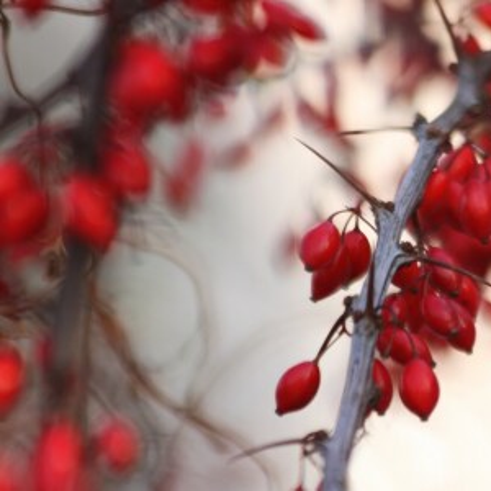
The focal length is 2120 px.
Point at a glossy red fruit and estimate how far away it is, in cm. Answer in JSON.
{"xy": [146, 82], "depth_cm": 30.4}
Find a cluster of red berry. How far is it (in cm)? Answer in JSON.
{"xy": [334, 257], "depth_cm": 31.2}
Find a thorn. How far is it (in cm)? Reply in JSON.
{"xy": [342, 175], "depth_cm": 28.4}
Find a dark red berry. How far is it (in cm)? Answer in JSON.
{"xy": [419, 388], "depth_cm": 30.2}
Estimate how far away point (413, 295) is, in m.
0.318
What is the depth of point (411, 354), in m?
0.308
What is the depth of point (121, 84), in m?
0.306
